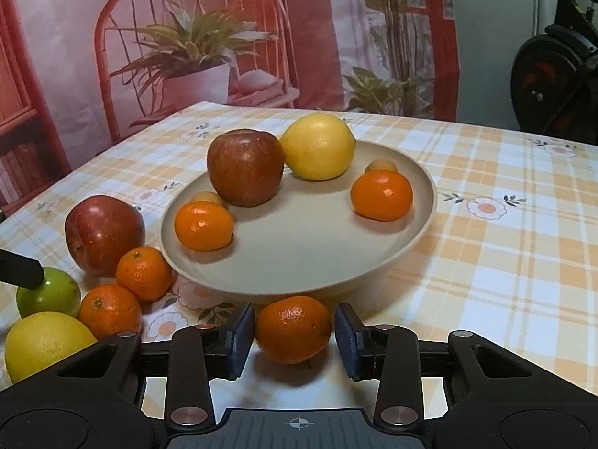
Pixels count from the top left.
With the apple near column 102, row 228 as the goal, is the required motion of the lemon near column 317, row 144 to the left or to the right in the image? -> Left.
Relative to the photo, should the plate near column 304, row 241 be pushed down or up so it arrives at the lemon? -> Up.
Direction check: does moving the tangerine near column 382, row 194 to the apple mean going left or right in the image? -> Left.
Which direction, right or left, would a robot push the apple to get it to the plate near column 304, row 241? -> Right.
Estimate the width of the tangerine: is it above 3 centimeters? -> Yes.
Picture-wise, does getting the lemon to the apple require moving it down or up? -> Down.
